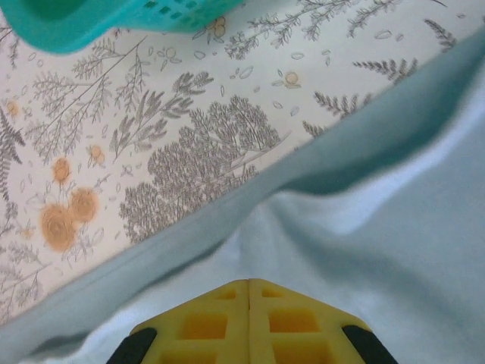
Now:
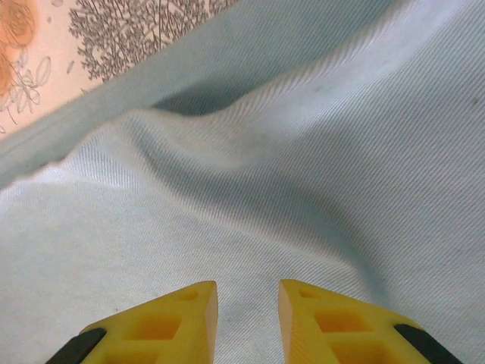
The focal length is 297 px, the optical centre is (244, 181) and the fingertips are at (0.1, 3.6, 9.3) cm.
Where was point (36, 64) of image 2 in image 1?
[93, 232]
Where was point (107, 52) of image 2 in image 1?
[143, 228]
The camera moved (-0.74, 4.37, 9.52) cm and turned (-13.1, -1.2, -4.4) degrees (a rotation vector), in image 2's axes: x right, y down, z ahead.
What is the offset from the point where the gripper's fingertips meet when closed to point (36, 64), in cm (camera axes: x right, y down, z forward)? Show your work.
Match in image 1: (93, 232)
Lens distortion: small
With the camera's turn undone = (93, 232) rotated by (13.1, 1.2, 4.4) degrees = (101, 152)
Shift in y = 152 − 64 = 88 px
Pixels from centre = 152 − 181 = -29 px
Depth = (focal length × move down − pixels from centre × move ahead) ÷ shift = (297 × 4.37 − (-29) × 9.52) ÷ 88 = (1297.89 − (-276.08)) ÷ 88 = 1573.97 ÷ 88 = 17.9 cm
Right of the camera ≈ -12.7 cm
Down from the camera ≈ -7.2 cm
From the fingertips = (right, down, depth) − fingertips = (-12.7, -7.2, 17.9) − (0.1, 3.6, 9.3) = (-12.8, -10.8, 8.6) cm
Between the fingers? no
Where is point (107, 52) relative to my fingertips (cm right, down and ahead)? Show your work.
Match in image 1: (143, 228)
Lens distortion: small
With the camera's turn undone = (143, 228) rotated by (13.1, 1.2, 4.4) degrees = (150, 152)
Shift in y = 152 − 52 = 100 px
Pixels from centre = 152 − 181 = -29 px
Depth = (focal length × move down − pixels from centre × move ahead) ÷ shift = (297 × 4.37 − (-29) × 9.52) ÷ 100 = (1297.89 − (-276.08)) ÷ 100 = 1573.97 ÷ 100 = 15.7 cm
Right of the camera ≈ -7.4 cm
Down from the camera ≈ -7.0 cm
From the fingertips = (right, down, depth) − fingertips = (-7.4, -7.0, 15.7) − (0.1, 3.6, 9.3) = (-7.5, -10.6, 6.4) cm
Between the fingers? no
